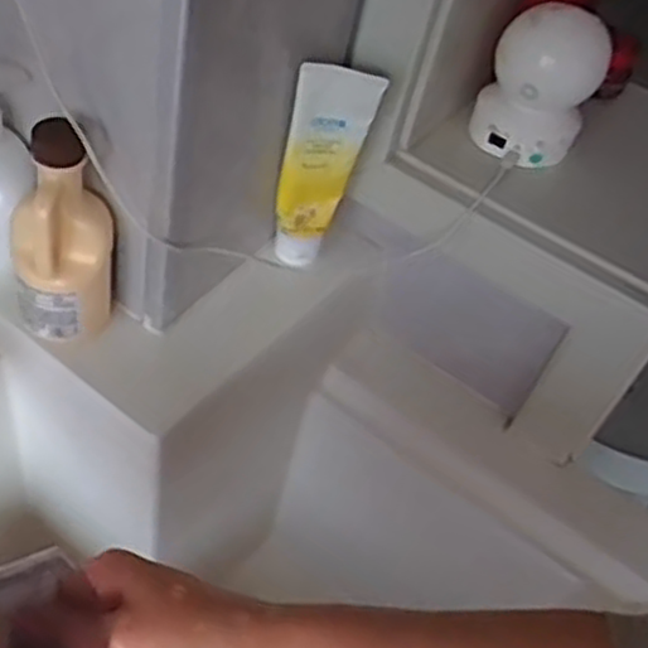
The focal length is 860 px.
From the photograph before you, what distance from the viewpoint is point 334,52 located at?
677 mm

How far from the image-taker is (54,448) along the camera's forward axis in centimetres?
65.6

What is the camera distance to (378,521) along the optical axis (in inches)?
31.83

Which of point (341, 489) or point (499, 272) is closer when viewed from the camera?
point (499, 272)

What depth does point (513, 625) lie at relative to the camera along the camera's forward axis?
0.419 meters

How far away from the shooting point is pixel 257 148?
0.694m

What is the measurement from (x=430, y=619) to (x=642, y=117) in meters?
0.546

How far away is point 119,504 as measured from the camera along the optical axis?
64.7cm

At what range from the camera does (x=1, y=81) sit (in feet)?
1.831

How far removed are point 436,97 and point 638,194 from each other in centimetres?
24.5

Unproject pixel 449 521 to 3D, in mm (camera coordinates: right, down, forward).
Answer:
(104, 169, 775)

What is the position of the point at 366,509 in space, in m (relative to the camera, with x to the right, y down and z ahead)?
(0.035, 0.169, 0.810)

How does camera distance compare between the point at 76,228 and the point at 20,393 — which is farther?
the point at 20,393

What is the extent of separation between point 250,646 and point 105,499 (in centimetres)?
30.9

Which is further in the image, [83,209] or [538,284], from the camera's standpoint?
[538,284]

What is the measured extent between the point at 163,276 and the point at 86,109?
129 millimetres

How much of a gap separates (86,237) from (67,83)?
0.338ft

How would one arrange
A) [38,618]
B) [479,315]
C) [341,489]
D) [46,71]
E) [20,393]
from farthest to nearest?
[341,489] → [479,315] → [20,393] → [46,71] → [38,618]

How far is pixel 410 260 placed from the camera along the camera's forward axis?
0.739 meters

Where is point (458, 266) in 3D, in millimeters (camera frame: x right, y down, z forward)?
(103, -46, 711)

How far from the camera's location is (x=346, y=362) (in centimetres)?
78.7

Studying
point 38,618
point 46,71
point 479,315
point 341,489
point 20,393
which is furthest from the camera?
point 341,489

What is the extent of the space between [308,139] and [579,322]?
243mm
